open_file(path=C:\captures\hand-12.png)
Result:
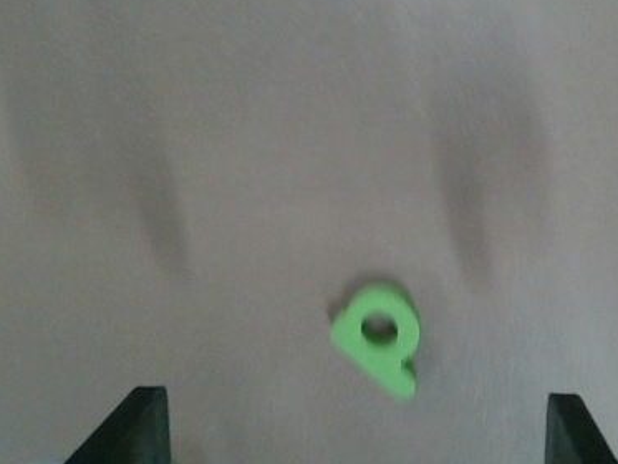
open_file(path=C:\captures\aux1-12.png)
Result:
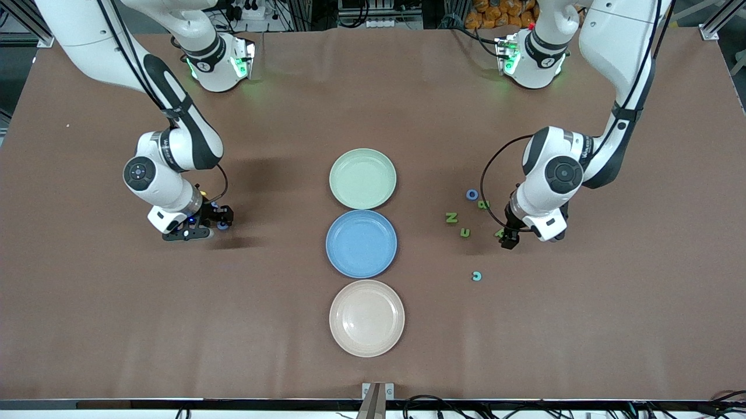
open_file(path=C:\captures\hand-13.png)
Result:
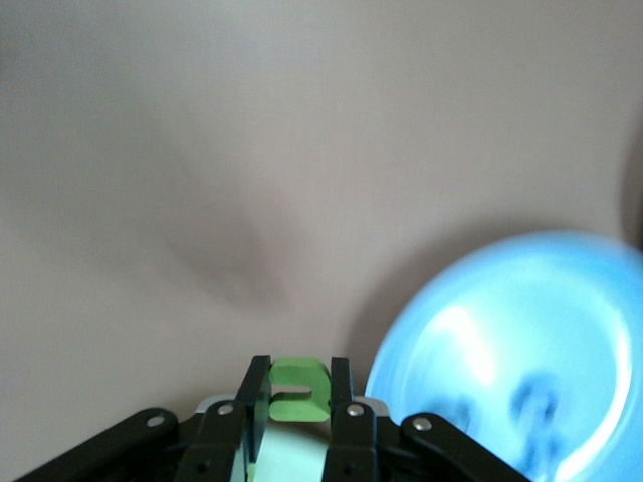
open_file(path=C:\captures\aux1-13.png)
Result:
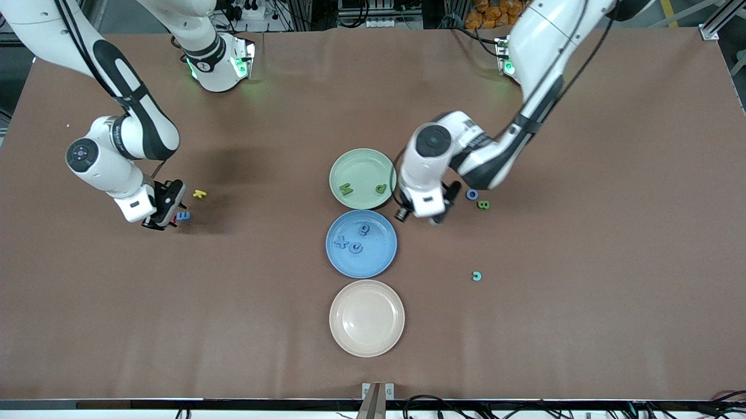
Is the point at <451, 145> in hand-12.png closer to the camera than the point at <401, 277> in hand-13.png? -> Yes
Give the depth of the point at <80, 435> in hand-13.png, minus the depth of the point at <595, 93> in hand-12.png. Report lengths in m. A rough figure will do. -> 0.05
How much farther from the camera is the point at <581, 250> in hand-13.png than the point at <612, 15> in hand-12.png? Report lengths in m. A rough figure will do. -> 0.04
